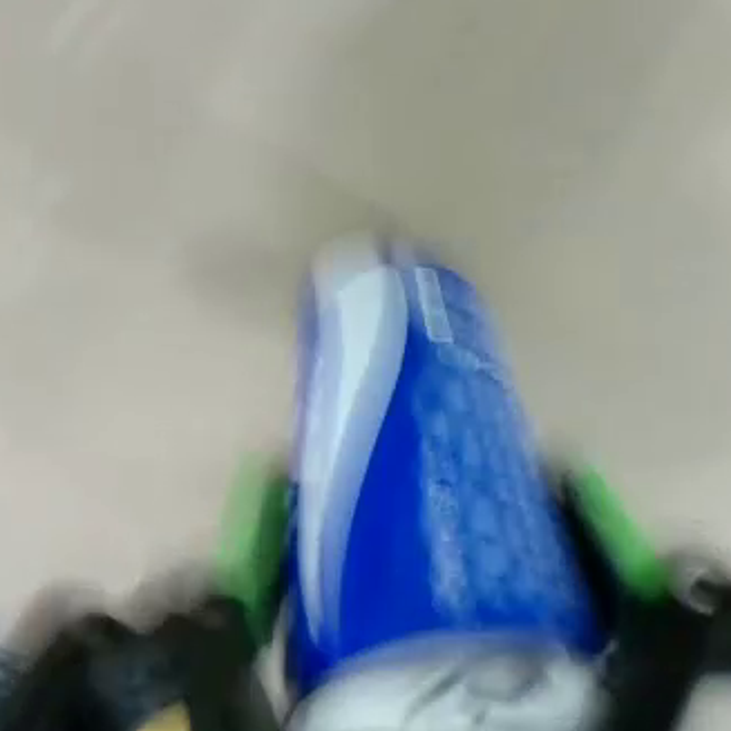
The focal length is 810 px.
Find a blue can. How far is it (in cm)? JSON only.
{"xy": [443, 633], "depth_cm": 10.0}
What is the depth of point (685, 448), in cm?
28.6
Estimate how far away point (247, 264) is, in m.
0.237
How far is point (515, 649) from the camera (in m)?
0.097
